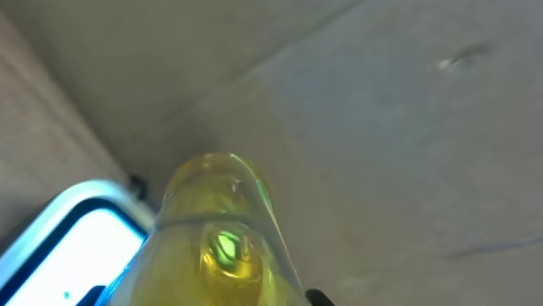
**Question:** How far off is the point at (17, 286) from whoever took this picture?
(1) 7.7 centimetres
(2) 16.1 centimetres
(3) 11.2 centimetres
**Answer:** (2) 16.1 centimetres

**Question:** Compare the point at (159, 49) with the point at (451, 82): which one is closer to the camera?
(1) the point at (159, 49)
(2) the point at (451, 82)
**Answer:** (2) the point at (451, 82)

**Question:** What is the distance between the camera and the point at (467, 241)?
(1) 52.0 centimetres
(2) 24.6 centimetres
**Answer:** (2) 24.6 centimetres

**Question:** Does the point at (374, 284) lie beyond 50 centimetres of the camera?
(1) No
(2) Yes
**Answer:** (1) No

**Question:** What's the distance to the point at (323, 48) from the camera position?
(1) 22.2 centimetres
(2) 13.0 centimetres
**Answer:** (1) 22.2 centimetres

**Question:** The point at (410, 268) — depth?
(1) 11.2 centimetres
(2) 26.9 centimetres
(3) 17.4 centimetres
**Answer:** (2) 26.9 centimetres

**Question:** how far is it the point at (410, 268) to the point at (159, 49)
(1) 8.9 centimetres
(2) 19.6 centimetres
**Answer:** (2) 19.6 centimetres

